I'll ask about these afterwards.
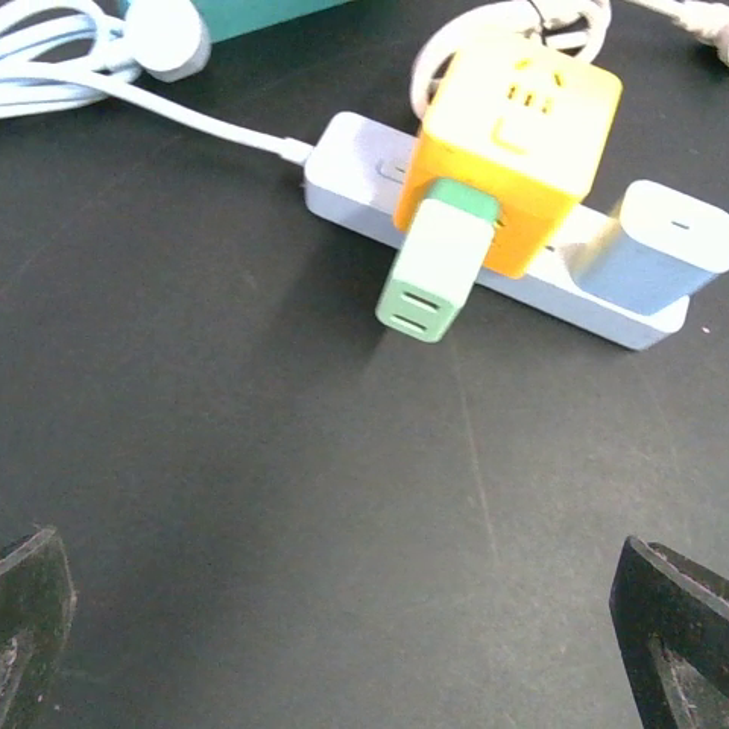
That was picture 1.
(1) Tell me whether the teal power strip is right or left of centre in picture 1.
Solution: left
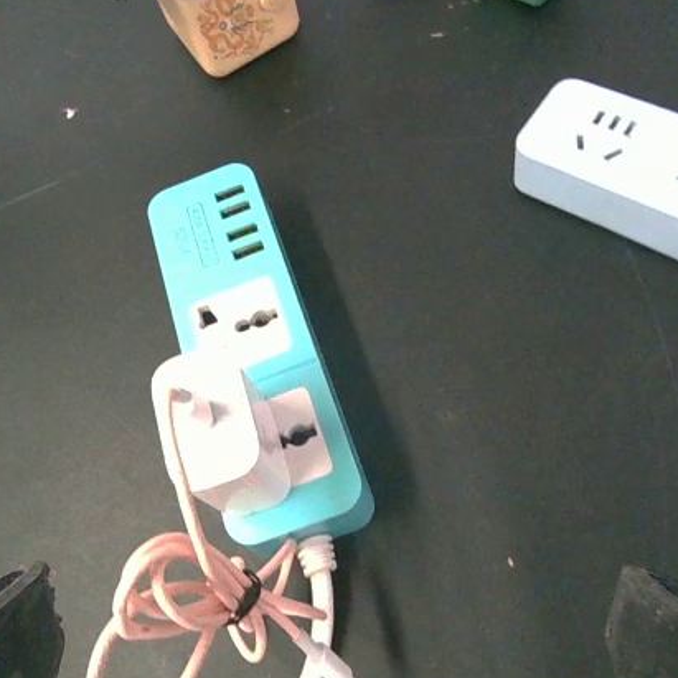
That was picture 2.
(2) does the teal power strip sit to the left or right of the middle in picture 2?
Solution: left
